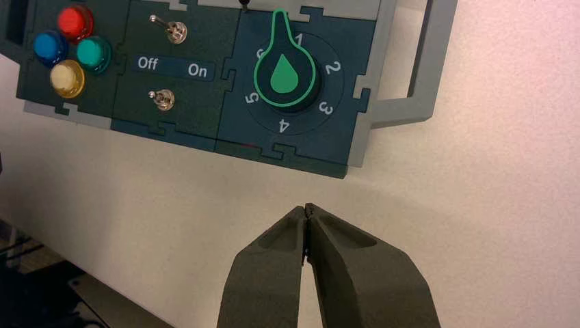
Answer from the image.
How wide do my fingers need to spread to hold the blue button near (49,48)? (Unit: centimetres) approximately 2.7 cm
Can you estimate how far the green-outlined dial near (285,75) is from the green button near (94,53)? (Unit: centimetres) approximately 16.6 cm
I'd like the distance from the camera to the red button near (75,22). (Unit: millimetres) approximately 237 mm
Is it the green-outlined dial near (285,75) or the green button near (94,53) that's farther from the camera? the green button
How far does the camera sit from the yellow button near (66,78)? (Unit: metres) approximately 0.242 m
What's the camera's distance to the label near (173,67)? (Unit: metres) approximately 0.228 m
